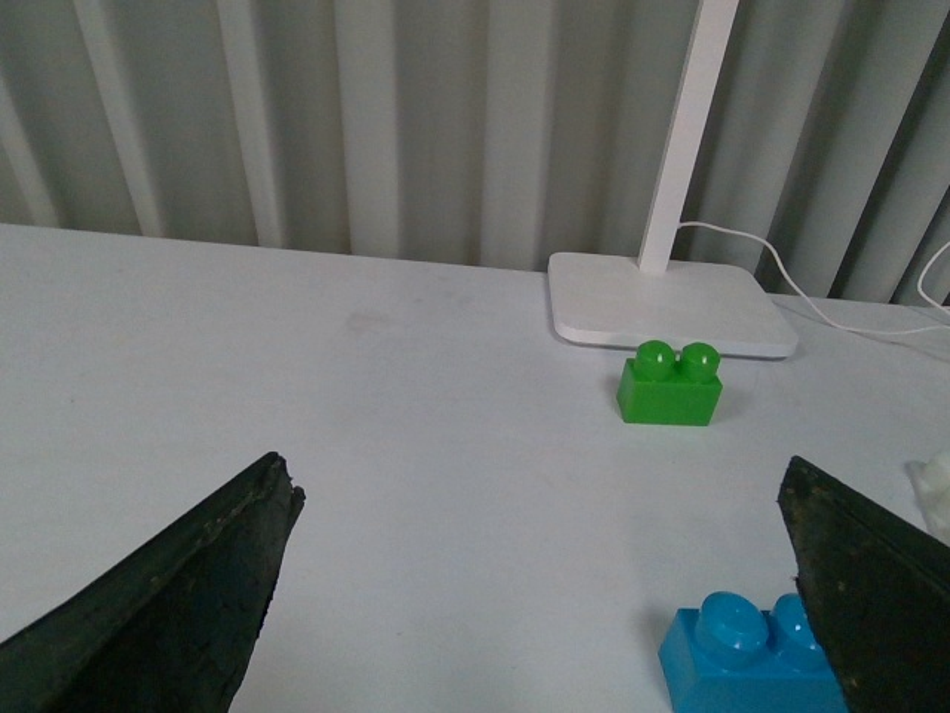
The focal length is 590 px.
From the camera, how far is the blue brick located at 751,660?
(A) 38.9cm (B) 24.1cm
B
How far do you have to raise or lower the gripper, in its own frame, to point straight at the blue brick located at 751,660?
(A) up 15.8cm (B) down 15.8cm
B
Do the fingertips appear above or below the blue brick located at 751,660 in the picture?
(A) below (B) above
B
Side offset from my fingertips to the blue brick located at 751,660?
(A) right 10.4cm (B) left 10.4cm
A
